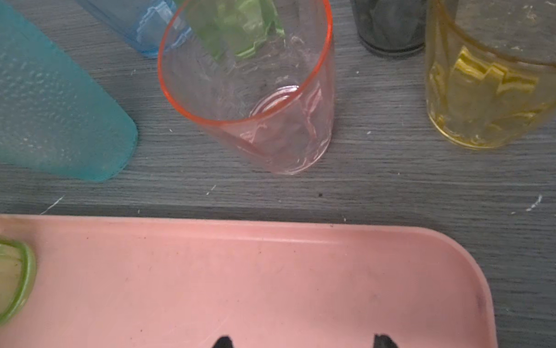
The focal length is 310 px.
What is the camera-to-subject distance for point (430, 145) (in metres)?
0.189

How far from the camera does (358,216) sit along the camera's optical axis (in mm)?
189

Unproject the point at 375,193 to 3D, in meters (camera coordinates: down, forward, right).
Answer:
(0.012, 0.190, 0.062)

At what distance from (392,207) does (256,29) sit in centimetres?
12.8

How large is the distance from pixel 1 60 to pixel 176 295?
0.489ft

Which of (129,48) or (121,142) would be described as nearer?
(121,142)

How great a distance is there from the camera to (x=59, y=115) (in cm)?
19.5

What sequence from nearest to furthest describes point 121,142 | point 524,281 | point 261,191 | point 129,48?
point 524,281, point 261,191, point 121,142, point 129,48

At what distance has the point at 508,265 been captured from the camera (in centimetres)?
15.6

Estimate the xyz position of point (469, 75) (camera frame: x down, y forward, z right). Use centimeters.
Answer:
(-3.9, 12.1, 8.0)

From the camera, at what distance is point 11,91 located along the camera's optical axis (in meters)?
0.169

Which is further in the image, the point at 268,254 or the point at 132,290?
the point at 132,290

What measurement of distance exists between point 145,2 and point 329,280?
225 millimetres

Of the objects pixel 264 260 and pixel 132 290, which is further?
pixel 132 290

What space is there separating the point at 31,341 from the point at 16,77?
169mm

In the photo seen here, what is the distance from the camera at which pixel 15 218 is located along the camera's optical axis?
255 millimetres

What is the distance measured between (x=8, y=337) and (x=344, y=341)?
236 millimetres

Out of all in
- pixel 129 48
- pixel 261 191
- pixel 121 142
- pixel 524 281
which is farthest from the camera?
pixel 129 48

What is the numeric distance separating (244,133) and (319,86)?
3.8 centimetres

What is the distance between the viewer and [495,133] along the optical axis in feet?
0.495

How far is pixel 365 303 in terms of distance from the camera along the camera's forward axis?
6.69 inches

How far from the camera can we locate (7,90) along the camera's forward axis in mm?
167

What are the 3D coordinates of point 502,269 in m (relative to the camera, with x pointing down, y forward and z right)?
(0.048, 0.157, 0.122)
